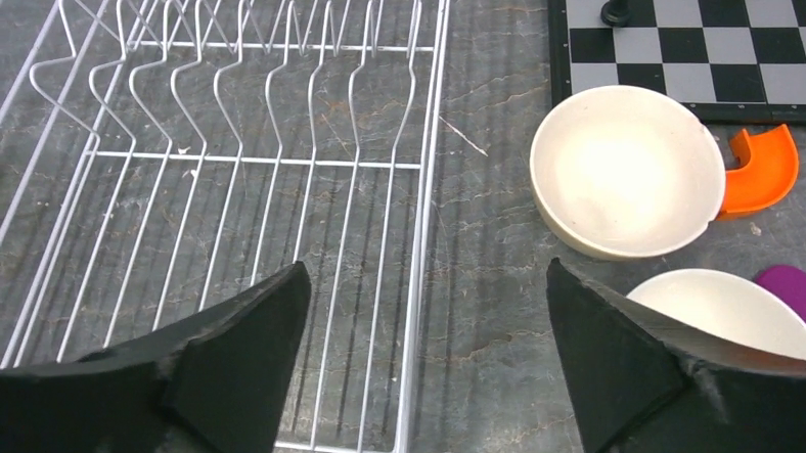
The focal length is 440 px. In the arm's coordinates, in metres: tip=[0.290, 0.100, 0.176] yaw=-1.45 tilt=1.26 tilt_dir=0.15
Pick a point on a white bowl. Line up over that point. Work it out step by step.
White bowl: at (724, 305)
Where the gripper would land: (448, 335)
Gap right in the image ≈ 0.162 m
Gap up in the image ≈ 0.010 m
Image right, in the arm's axes = (cos(yaw), sin(yaw)) = (cos(-1.45), sin(-1.45)) = (0.121, -0.993)
Image up, in the arm's axes = (-sin(yaw), cos(yaw)) = (0.993, 0.121)
Move = gap right × image right + gap up × image up = 0.162 × (0.121, -0.993) + 0.010 × (0.993, 0.121) = (0.030, -0.160) m
Goal = tip + move = (0.290, 0.100) + (0.030, -0.160) = (0.320, -0.060) m
Length of the move = √(0.030² + (-0.160)²) = 0.163 m
Already lined up (within 0.02 m)? 0.163 ≥ 0.02, so no
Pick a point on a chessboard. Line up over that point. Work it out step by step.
Chessboard: at (745, 44)
Where the gripper would land: (448, 335)
Gap right in the image ≈ 0.237 m
Gap up in the image ≈ 0.217 m
Image right, in the arm's axes = (cos(yaw), sin(yaw)) = (cos(-1.45), sin(-1.45)) = (0.121, -0.993)
Image up, in the arm's axes = (-sin(yaw), cos(yaw)) = (0.993, 0.121)
Move = gap right × image right + gap up × image up = 0.237 × (0.121, -0.993) + 0.217 × (0.993, 0.121) = (0.244, -0.209) m
Goal = tip + move = (0.290, 0.100) + (0.244, -0.209) = (0.534, -0.109) m
Length of the move = √(0.244² + (-0.209)²) = 0.321 m
Already lined up (within 0.02 m)? 0.321 ≥ 0.02, so no
